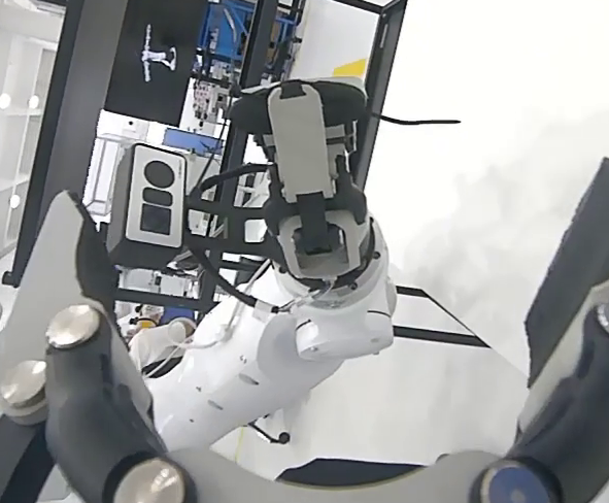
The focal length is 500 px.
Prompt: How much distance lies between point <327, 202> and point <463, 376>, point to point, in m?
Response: Straight line: 1.169 m.

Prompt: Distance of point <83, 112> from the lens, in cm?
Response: Roughly 98.2 cm from the viewpoint.

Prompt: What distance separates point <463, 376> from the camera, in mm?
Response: Roughly 1282 mm from the viewpoint.

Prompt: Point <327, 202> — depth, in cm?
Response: Maybe 22.8 cm.

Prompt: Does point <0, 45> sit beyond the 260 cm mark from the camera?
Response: Yes

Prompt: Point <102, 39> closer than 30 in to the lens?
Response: No

